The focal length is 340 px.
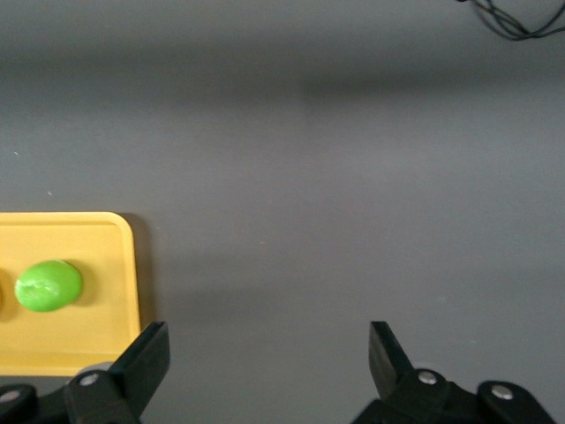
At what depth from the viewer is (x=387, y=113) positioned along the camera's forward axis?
1.622 ft

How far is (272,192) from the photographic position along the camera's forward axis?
0.517 metres

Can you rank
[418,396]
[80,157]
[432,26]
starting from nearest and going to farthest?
[418,396], [432,26], [80,157]

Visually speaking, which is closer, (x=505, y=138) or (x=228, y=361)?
(x=505, y=138)

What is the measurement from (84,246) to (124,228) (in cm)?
9.0

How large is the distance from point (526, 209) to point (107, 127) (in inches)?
25.28

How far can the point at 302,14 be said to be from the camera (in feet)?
1.586

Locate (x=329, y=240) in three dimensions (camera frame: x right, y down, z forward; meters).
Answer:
(0.069, 0.042, 0.522)

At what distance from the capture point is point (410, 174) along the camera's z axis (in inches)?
19.83

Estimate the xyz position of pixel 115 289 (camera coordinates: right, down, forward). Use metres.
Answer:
(-0.274, 0.123, 0.549)

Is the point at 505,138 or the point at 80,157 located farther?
the point at 80,157

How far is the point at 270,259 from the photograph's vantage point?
20.89 inches

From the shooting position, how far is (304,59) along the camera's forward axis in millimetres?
491

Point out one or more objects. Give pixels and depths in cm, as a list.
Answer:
- tray (105, 264): 54.4 cm
- apple (48, 286): 48.7 cm

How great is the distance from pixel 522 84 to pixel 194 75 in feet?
1.544

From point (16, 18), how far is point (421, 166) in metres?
0.639

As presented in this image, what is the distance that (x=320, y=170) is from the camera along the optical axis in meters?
0.510

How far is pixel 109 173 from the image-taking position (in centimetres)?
52.7
